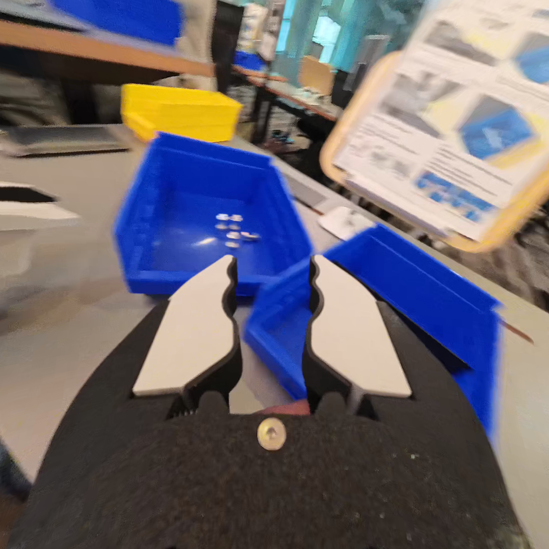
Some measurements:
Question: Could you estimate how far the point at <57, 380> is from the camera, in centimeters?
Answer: 21 cm

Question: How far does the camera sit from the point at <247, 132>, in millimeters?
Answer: 2657 mm

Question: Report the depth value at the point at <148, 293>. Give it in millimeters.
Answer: 269 mm

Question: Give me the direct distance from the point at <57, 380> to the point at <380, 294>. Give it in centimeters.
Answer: 45 cm

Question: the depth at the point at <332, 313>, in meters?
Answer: 0.09 m

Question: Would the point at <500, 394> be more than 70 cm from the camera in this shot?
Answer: No

